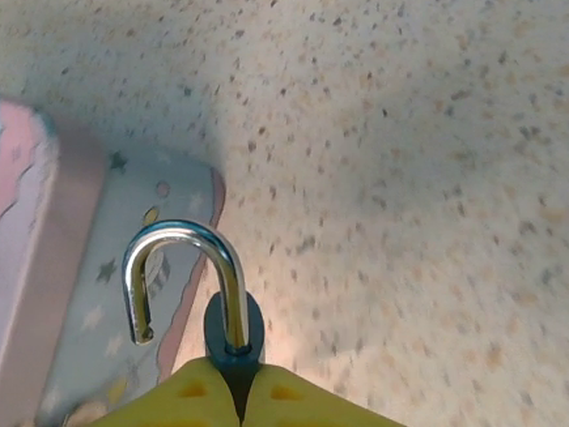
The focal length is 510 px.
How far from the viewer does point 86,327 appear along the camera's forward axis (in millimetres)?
130

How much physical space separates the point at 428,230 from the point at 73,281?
0.095 m

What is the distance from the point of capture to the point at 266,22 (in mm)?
175

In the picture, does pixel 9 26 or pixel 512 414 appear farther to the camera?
pixel 9 26

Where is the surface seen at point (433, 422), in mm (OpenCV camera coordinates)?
(39, 56, 141)

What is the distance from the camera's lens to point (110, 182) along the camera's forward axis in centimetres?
12.2

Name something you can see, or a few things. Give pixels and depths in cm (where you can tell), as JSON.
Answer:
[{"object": "table", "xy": [444, 82], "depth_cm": 14.8}, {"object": "shackle", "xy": [190, 257]}, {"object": "padlock", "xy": [236, 337], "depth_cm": 9.2}]

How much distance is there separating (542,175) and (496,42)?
0.038 m

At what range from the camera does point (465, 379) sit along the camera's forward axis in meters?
0.139

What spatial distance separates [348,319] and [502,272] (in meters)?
0.044

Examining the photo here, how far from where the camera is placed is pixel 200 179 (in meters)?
0.162

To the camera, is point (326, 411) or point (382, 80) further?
point (382, 80)

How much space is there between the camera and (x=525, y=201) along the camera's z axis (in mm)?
136

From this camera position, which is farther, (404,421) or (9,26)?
(9,26)

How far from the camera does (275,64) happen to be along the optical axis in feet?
0.565

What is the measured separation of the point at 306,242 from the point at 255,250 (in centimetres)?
1.8

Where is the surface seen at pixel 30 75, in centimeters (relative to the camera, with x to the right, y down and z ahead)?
(-12.0, -6.6, 22.9)

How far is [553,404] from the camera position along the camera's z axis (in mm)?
130
